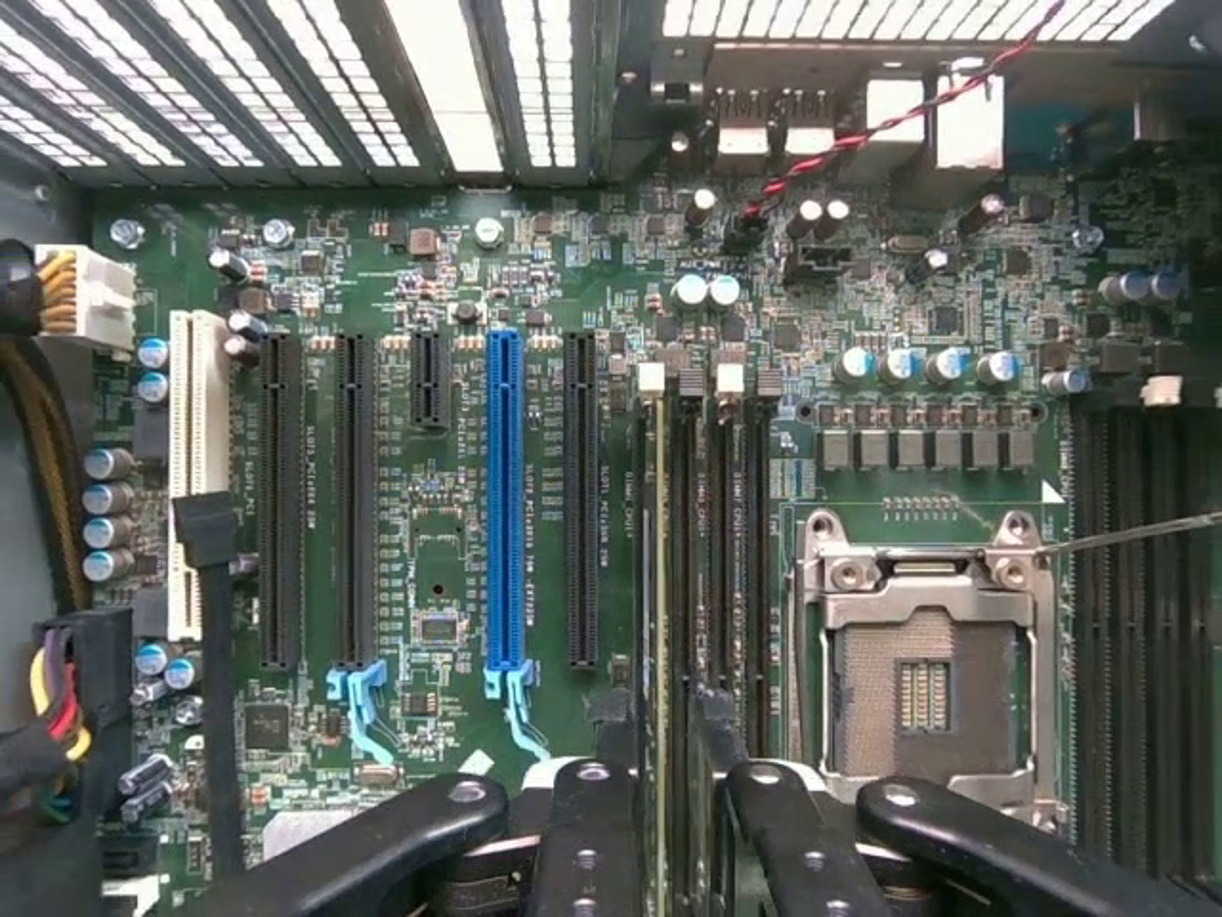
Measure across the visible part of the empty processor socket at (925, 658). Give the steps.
Actual span ≈ 6.7 cm
Endpoints: (822, 658), (1057, 660)
Apparent span = √((1057 − 822)² + (660 − 658)²) = 235 px
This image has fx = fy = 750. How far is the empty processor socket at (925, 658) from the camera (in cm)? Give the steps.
Distance from the camera = focal length × actual span ÷ apparent span = 750 × 6.7 ÷ 235 = 21.4 cm
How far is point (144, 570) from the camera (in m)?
0.204
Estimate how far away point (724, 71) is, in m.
0.185
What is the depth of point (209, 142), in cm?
18.1
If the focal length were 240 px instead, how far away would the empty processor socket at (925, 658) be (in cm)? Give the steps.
Distance from the camera = focal length × actual span ÷ apparent span = 240 × 6.7 ÷ 235 = 6.8 cm
